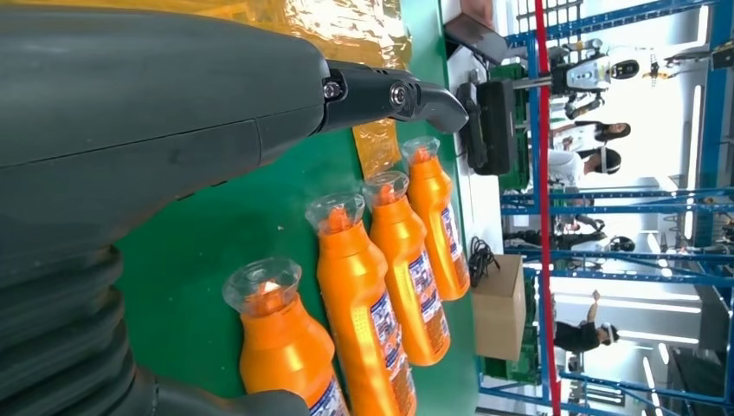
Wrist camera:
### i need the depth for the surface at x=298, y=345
~308mm

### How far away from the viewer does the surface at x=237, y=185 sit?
~318mm

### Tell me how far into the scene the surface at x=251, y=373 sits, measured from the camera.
~305mm

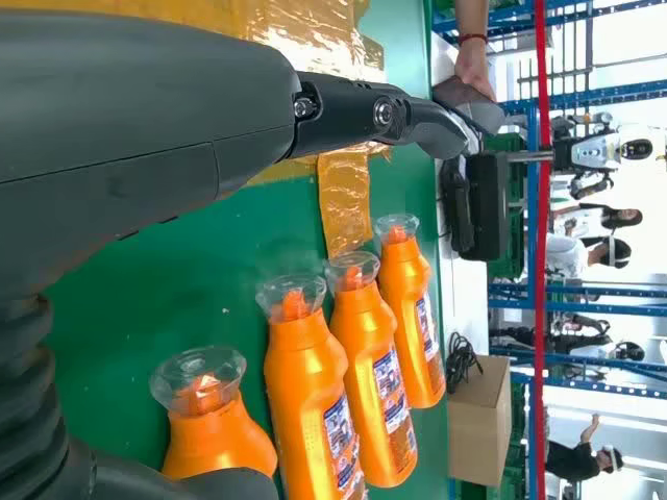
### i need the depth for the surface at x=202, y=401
~302mm

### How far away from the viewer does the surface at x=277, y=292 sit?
~406mm

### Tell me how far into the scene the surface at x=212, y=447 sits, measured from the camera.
~305mm

